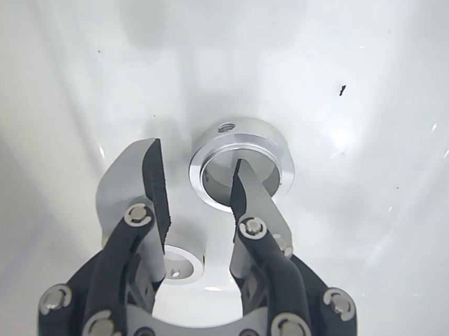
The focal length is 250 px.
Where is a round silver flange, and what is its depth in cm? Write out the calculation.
Position in the image: (248, 139)
Edge pixels: (189, 176), (288, 147)
Size in pixels = √((288 − 189)² + (176 − 147)²) = 103 px
Actual size ≈ 4.7 cm
Depth = focal length × actual size ÷ size in pixels = 250 × 4.7 ÷ 103 = 11.4 cm
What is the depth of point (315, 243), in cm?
16.2
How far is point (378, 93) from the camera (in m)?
0.102
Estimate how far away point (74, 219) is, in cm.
17.7
